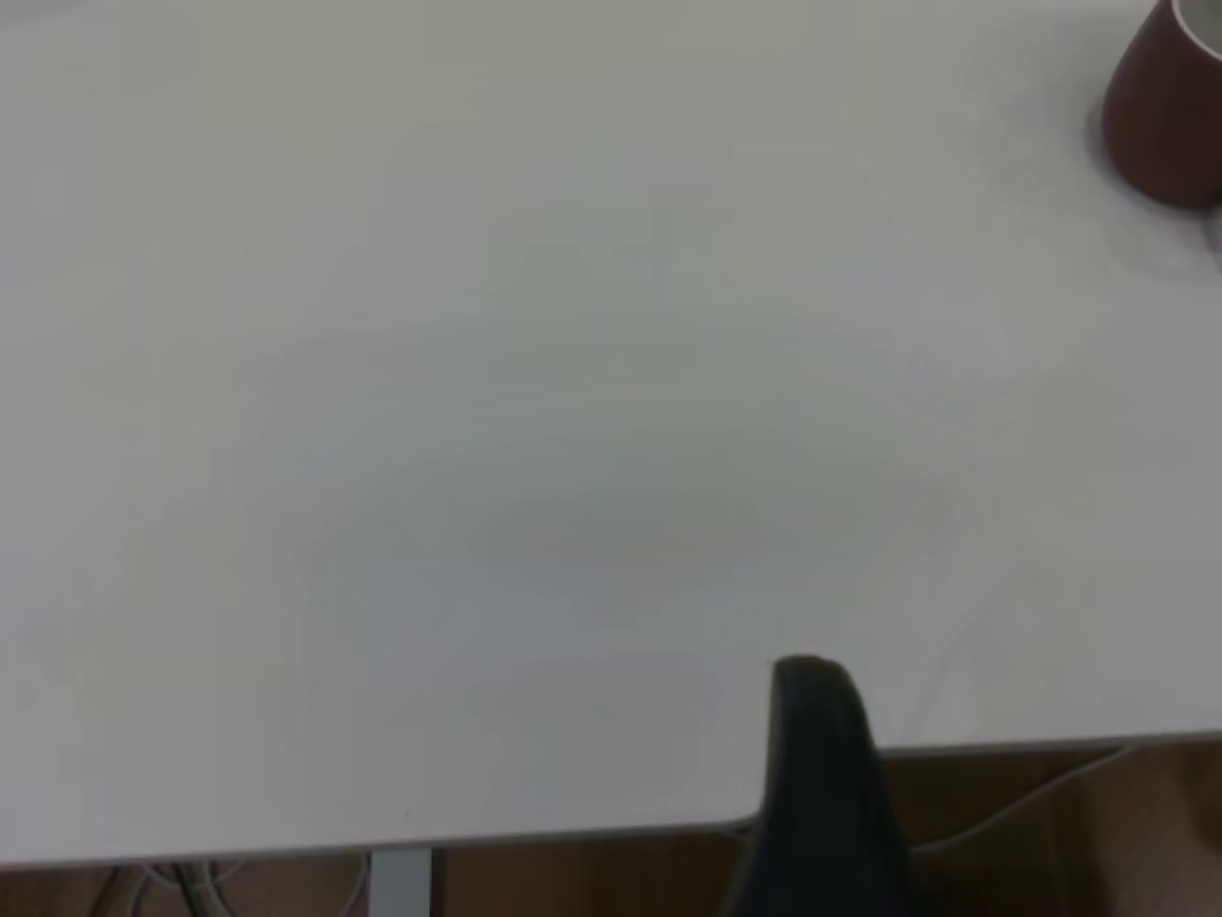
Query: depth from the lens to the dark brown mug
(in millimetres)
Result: 525 millimetres
